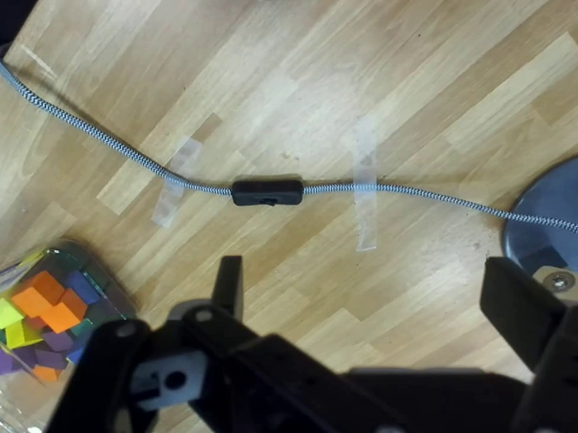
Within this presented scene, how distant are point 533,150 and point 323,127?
0.165 metres

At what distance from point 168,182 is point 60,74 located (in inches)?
4.57

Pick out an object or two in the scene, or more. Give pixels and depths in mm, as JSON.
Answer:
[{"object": "black inline switch", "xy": [267, 192], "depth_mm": 358}]

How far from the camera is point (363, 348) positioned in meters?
0.459

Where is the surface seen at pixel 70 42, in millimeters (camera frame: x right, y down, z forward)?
(-164, -131, 331)

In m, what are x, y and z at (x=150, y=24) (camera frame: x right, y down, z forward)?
(-0.101, -0.140, 0.321)

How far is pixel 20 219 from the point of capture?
0.406 meters

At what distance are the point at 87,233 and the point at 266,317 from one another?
0.190 metres

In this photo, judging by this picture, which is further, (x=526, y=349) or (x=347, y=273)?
(x=347, y=273)

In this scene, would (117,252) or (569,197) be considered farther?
(117,252)

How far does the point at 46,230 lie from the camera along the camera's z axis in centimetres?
41.0

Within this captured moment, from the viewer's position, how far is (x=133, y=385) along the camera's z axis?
97 millimetres

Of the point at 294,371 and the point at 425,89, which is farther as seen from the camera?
the point at 425,89

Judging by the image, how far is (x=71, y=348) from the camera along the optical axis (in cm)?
36.7

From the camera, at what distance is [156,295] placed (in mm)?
439

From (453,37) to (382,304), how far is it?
0.799 ft

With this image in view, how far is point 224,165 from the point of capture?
36.8 cm

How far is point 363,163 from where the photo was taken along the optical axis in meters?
0.361
